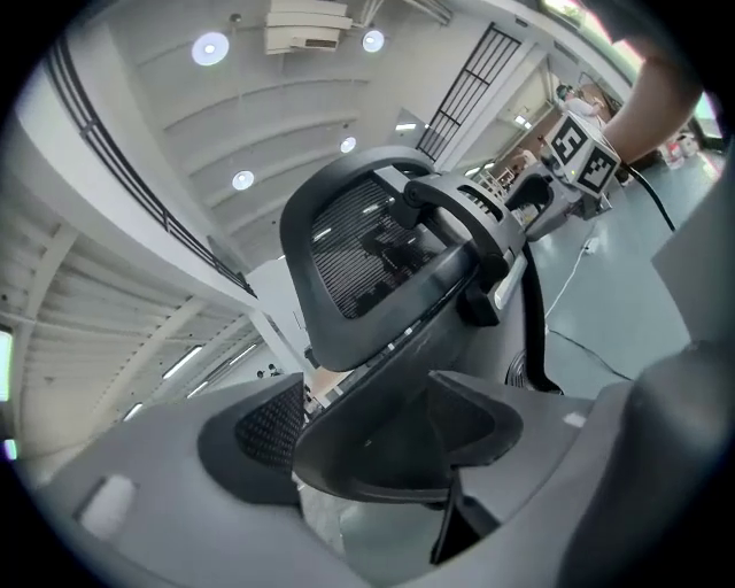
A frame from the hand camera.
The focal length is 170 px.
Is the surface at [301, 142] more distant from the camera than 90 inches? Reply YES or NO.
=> YES
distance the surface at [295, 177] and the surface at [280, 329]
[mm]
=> 5221 millimeters
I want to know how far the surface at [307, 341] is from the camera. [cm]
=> 391.4 centimeters
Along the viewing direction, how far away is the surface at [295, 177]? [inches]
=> 209.5 inches
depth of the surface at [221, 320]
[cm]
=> 285.9 centimeters
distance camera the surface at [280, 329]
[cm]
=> 387.3 centimeters
